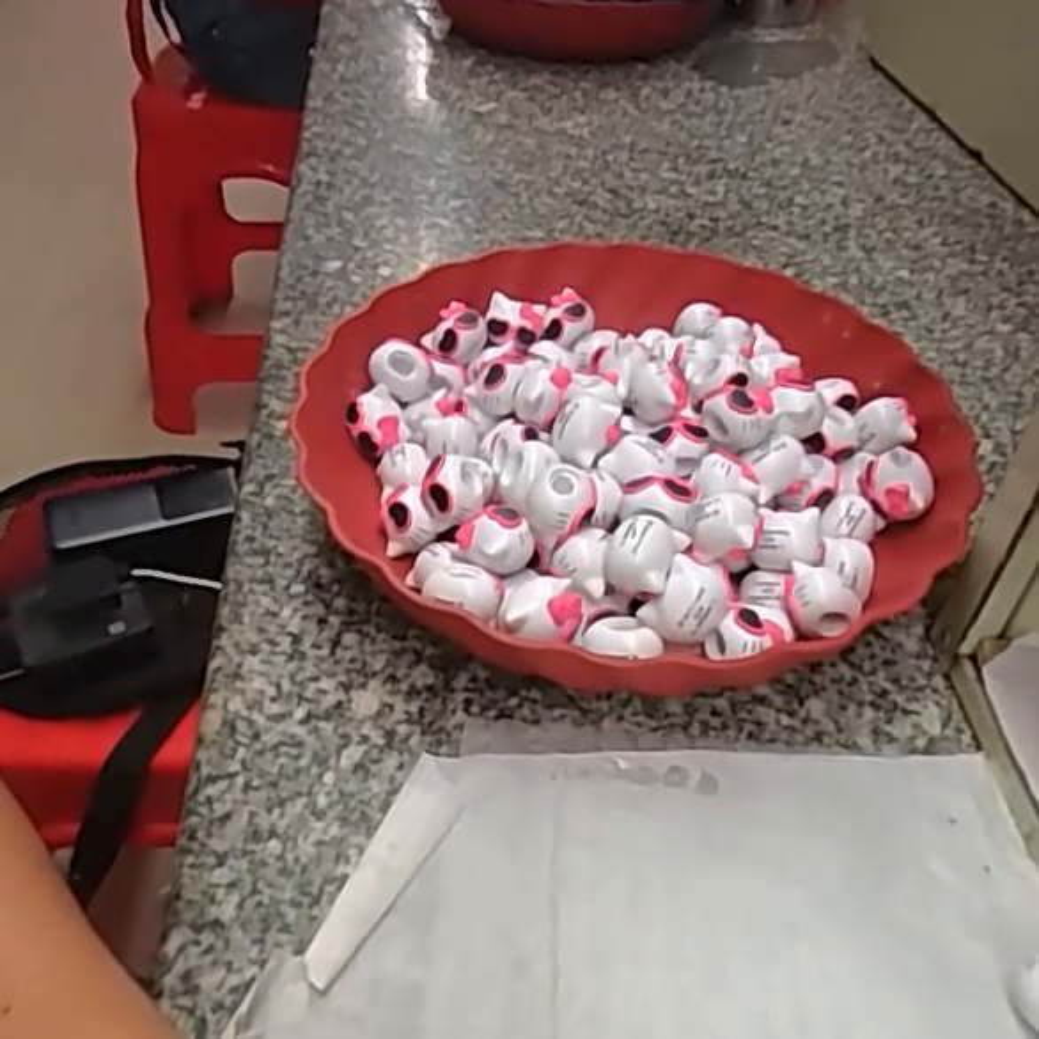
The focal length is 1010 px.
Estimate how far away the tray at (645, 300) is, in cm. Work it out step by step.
Opposite edges: (292, 413), (968, 526)
True span ~ 26.4 cm
Span in pixels = sqrt((968 - 292)**2 + (526 - 413)**2) = 685 px
Distance from the camera = focal length * true span / span in pixels = 1010 * 26.4 / 685 = 38.9 cm
